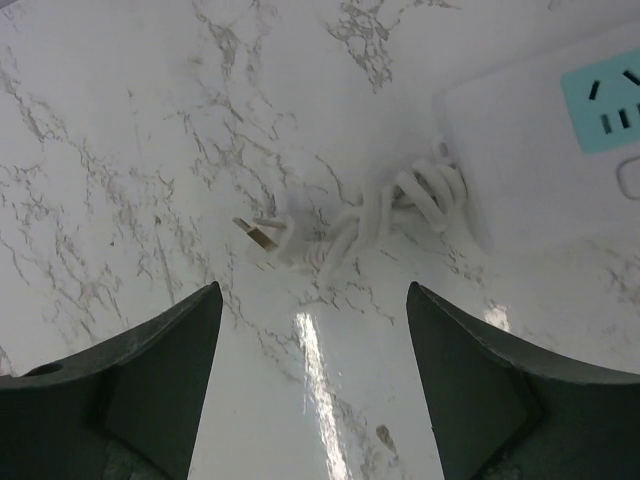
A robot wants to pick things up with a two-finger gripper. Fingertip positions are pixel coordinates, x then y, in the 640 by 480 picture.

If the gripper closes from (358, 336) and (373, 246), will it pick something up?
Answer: No

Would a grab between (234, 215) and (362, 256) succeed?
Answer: Yes

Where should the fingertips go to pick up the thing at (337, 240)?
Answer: [[236, 214], [397, 243]]

